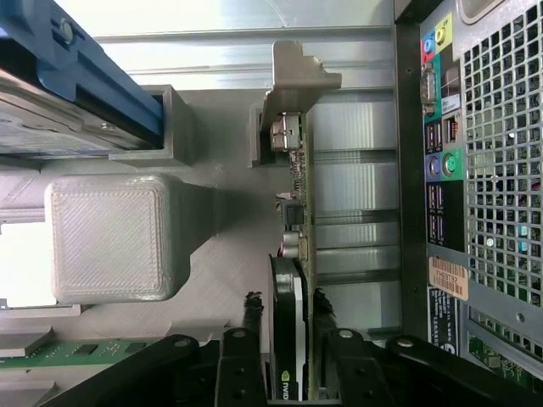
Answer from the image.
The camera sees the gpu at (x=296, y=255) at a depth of 14.8 cm.
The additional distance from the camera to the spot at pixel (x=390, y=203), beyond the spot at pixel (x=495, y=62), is 7.9 cm.
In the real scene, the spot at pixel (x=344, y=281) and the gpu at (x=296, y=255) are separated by 8.7 cm, point to point.
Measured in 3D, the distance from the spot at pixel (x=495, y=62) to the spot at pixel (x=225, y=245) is 16.8 cm.
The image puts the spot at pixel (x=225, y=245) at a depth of 21.3 cm.
